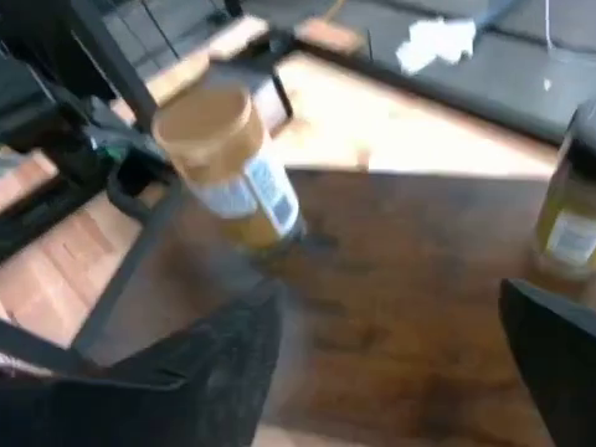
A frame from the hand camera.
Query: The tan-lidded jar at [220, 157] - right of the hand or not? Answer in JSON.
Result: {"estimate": false}
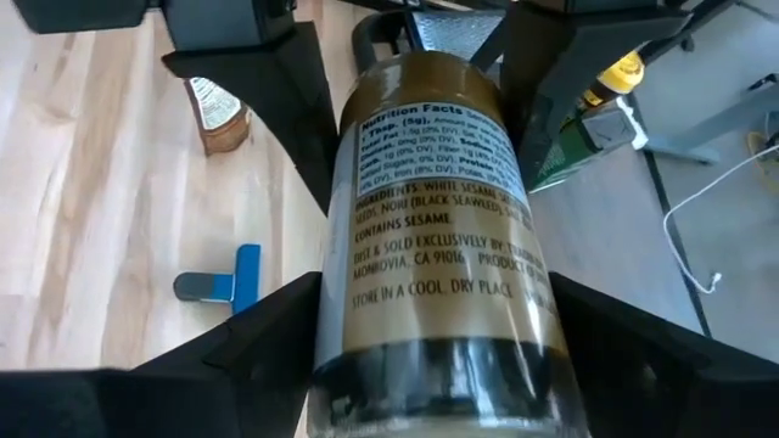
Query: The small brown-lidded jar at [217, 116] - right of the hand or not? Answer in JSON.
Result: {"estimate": false}
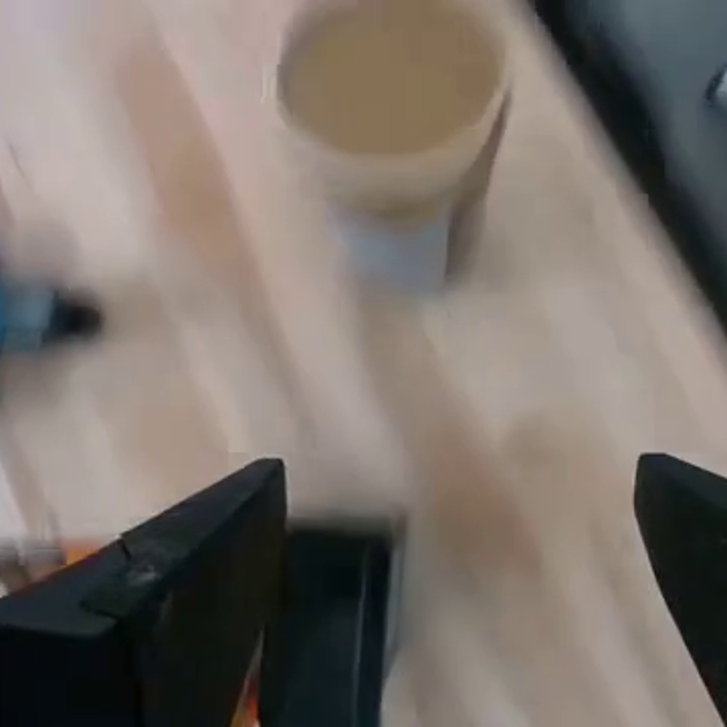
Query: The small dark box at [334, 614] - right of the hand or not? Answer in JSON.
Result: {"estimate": false}
